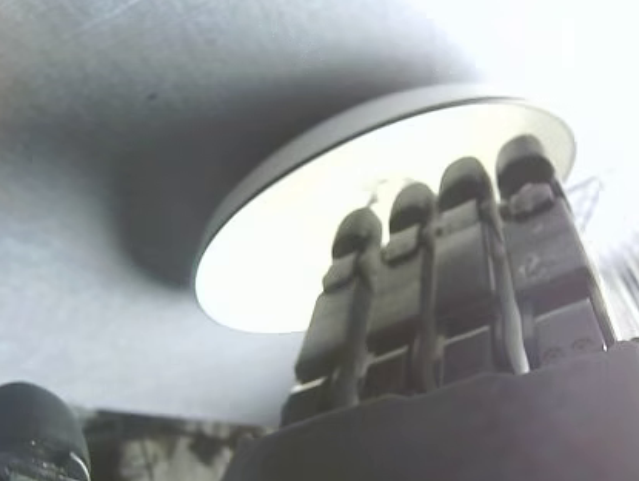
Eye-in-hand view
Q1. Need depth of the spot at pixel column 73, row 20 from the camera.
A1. Approximately 5.6 in

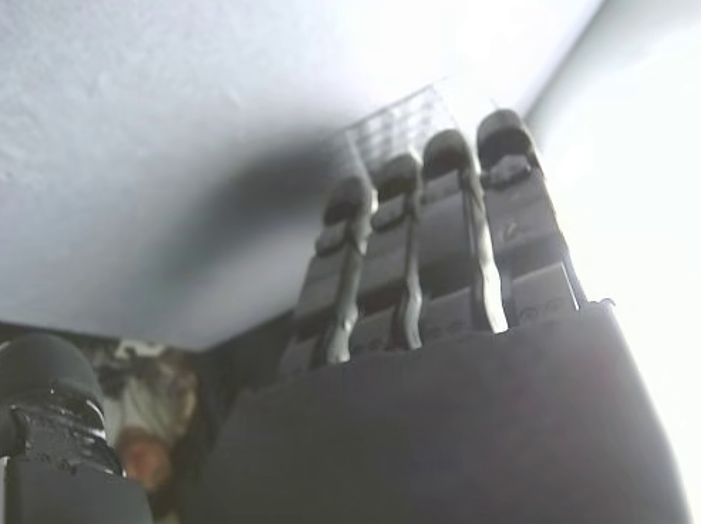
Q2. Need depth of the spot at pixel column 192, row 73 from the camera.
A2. Approximately 10.5 in

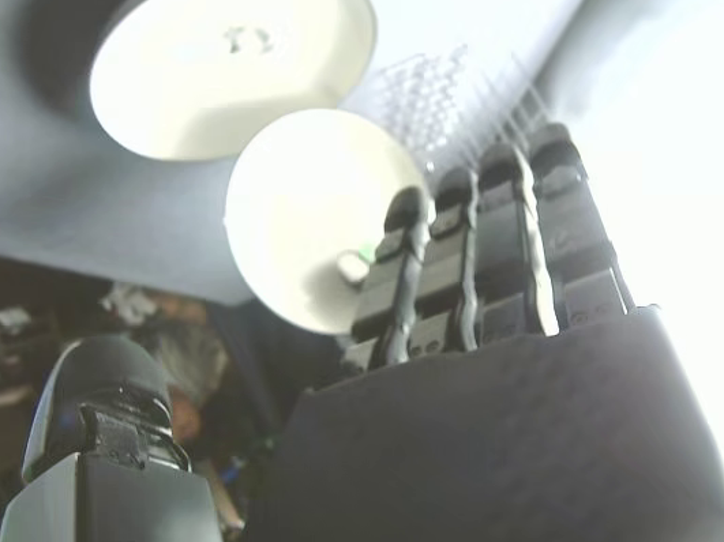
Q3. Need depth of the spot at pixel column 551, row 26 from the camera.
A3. Approximately 19.0 in

